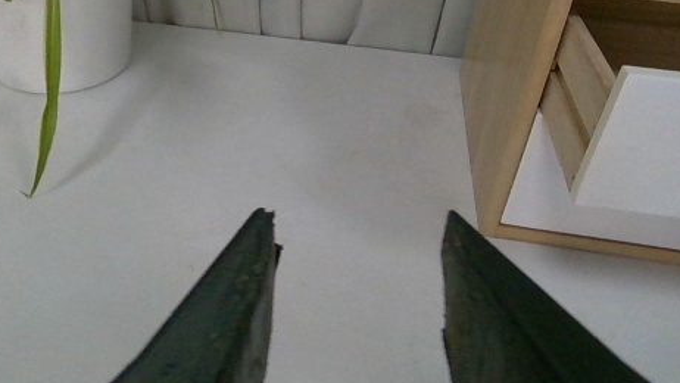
axial distance tip to the drawer at pixel 679,148 - 0.154 m
the drawer at pixel 679,148 lateral side - Right
